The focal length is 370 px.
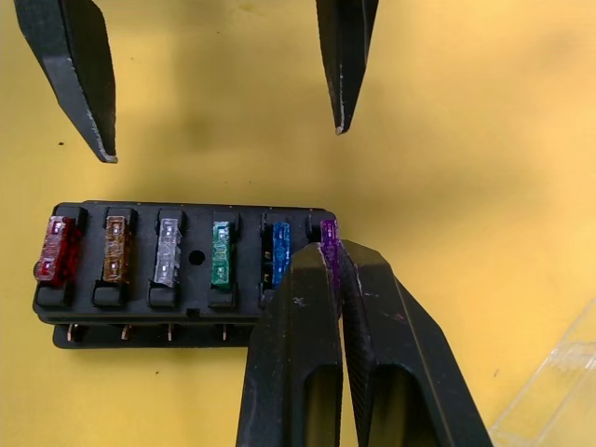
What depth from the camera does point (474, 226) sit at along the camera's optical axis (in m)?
0.152

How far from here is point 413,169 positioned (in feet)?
0.514

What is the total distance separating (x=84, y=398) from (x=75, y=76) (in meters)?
0.093

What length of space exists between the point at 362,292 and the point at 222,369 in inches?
2.83

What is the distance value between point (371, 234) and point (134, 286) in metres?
0.086

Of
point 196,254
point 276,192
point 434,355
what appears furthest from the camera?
point 276,192

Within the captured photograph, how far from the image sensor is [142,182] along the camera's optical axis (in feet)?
0.450

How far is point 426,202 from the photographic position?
153 millimetres

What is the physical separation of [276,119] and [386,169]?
2.00 inches

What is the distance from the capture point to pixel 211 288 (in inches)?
4.16

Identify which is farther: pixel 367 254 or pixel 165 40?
pixel 165 40

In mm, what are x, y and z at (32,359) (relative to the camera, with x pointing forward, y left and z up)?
(114, 83, -42)

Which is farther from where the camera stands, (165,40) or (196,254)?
(165,40)

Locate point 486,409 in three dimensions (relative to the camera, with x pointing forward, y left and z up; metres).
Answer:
(0.129, -0.066, -0.065)

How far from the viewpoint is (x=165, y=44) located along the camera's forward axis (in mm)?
158

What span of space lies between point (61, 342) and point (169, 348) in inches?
1.24

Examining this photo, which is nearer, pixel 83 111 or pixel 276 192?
pixel 83 111

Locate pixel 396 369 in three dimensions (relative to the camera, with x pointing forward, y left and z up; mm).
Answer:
(59, -16, -23)

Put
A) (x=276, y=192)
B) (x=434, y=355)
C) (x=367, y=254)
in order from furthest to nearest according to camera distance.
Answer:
(x=276, y=192) → (x=367, y=254) → (x=434, y=355)

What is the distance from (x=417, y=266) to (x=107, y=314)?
0.108 meters

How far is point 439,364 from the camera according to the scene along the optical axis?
61mm

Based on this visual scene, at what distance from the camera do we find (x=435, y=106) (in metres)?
0.170

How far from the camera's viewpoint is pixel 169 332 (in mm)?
113
